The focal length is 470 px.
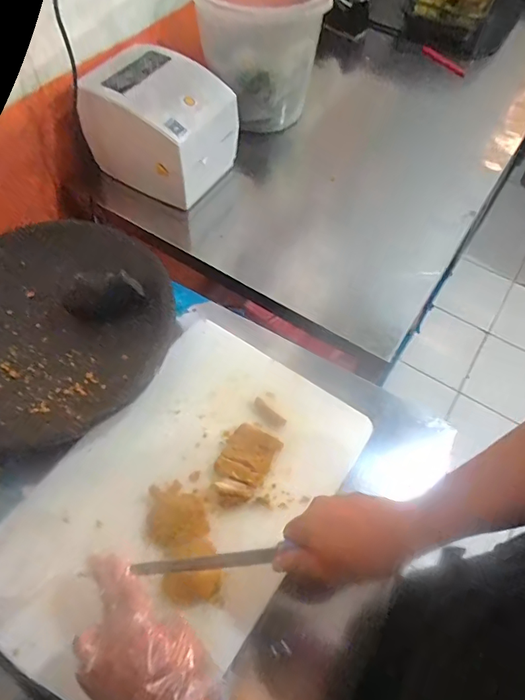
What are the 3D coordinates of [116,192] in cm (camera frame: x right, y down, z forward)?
(-27.6, -29.6, 88.2)

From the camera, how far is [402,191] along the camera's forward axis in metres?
1.648

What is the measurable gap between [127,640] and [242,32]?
2.977 ft

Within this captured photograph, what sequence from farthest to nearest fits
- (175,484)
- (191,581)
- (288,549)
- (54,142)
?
(54,142) → (175,484) → (191,581) → (288,549)

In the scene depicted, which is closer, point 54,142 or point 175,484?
point 175,484

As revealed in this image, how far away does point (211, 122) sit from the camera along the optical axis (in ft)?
2.489

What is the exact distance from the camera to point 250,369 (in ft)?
2.145

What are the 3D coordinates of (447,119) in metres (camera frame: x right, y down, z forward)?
(0.519, -0.644, 1.309)

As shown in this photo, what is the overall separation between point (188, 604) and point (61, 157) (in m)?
0.743

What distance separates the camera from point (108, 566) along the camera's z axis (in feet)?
1.467

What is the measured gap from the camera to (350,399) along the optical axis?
0.689 meters

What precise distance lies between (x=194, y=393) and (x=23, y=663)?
1.109 ft

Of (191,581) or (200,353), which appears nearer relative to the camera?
(191,581)

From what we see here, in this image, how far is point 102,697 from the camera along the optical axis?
391 mm

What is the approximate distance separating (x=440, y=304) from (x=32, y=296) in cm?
142.8

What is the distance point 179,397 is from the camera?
63.2 cm

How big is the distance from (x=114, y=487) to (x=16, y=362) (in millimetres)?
210

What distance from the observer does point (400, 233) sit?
1.843 m

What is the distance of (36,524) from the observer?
1.725 feet

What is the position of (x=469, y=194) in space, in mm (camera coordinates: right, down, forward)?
(688, -518, 1558)

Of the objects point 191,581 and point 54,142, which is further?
point 54,142

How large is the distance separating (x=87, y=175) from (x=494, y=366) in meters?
1.446

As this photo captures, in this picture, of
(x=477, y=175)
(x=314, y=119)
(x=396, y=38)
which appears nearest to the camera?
(x=396, y=38)
